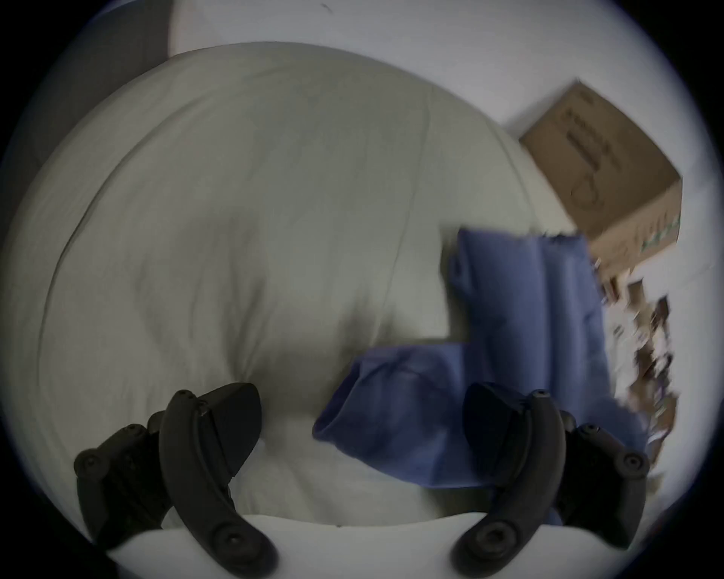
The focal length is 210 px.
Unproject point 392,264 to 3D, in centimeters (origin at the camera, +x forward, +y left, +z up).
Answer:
(11.7, -1.7, 1.4)

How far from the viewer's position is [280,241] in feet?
0.328

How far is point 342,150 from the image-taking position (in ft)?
0.455

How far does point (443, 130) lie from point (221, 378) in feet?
1.128

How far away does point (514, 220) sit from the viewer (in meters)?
0.203

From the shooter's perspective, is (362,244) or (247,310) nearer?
(247,310)

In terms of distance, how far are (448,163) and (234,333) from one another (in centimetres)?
23.9

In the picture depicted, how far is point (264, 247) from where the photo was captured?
96 millimetres

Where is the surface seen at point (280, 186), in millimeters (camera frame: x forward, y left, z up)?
(110, 48, 61)

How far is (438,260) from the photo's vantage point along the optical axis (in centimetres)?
13.1

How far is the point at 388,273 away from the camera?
11.5 centimetres

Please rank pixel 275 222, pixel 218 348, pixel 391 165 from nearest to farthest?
pixel 218 348 → pixel 275 222 → pixel 391 165

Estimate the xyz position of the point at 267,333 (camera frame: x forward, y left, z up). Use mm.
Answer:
(84, 40, -18)

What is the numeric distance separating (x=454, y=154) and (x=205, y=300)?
0.274 metres

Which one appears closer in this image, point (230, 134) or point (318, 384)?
point (318, 384)

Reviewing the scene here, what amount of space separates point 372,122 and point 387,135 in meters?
0.023

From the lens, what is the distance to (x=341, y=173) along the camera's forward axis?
0.424 feet

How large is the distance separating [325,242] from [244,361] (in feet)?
0.228

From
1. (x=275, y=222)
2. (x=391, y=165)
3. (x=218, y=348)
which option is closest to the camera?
(x=218, y=348)

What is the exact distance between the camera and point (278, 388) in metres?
0.077

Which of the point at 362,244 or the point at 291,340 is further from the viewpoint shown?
the point at 362,244

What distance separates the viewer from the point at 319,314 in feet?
0.311

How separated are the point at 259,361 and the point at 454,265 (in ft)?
0.406
